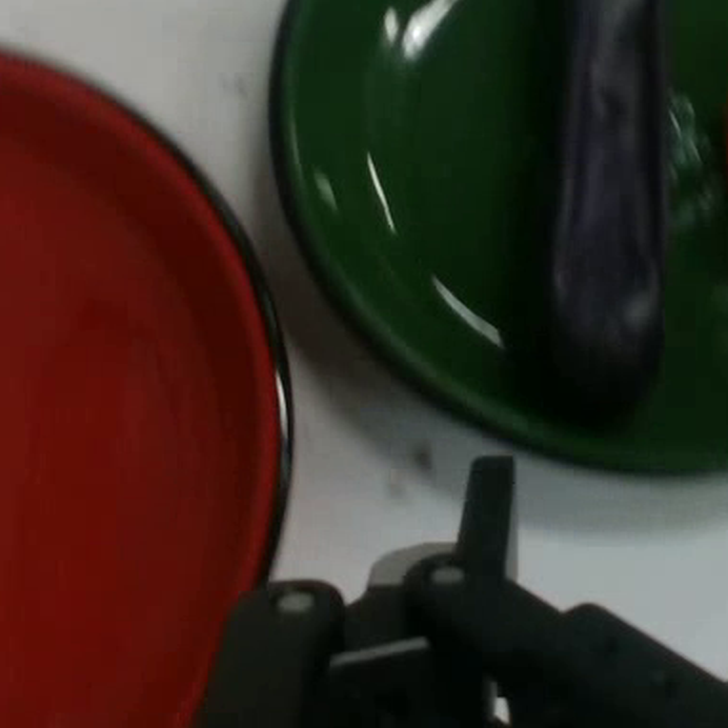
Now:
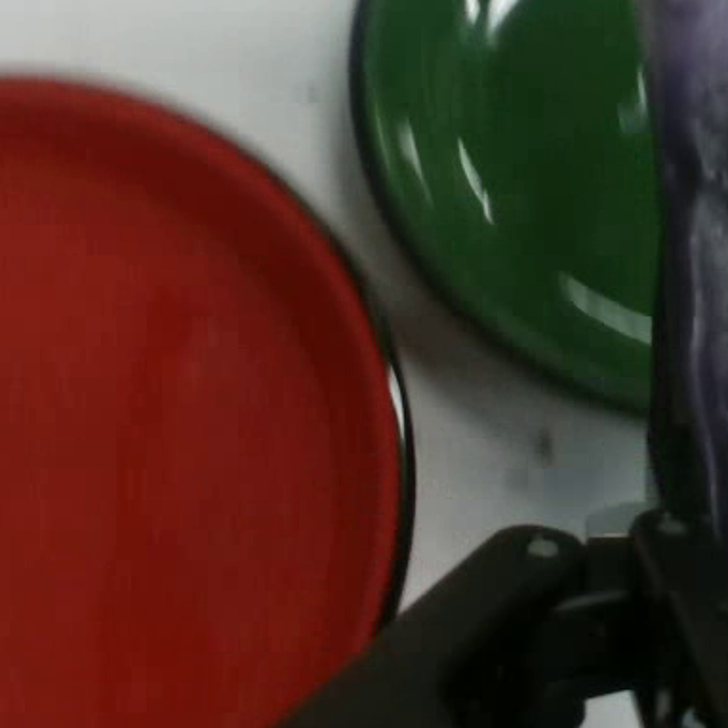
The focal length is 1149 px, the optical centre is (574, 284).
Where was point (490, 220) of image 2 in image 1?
[388, 236]
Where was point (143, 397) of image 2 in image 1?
[38, 378]
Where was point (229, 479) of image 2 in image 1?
[113, 463]
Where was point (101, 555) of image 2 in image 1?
out of view
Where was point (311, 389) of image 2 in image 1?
[199, 383]
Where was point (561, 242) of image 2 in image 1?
[454, 263]
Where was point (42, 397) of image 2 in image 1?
out of view
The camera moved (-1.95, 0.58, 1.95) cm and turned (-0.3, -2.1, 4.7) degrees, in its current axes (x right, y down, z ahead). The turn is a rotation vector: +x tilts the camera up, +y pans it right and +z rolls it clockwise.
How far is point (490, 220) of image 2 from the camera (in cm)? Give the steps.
Match in image 1: (388, 236)
Lens distortion: small
Corrected for the turn = (388, 236) rotated by (0.3, 2.1, -4.7) degrees = (427, 244)
Disparity in x = 427 - 490 = -63 px
Pixels from centre = 427 - 574 = -147 px
Depth = (focal length · move right - pixels from centre · move ahead) / disparity = (1149 · (-1.95) - (-147) · 1.95) / (-63) = (-2240.55 - (-286.65)) / (-63) = -1953.9 / (-63) = 31.0 cm
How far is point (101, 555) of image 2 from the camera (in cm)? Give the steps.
Match in image 1: out of view, so can't triangulate
Estimated depth ≈ 29.7 cm
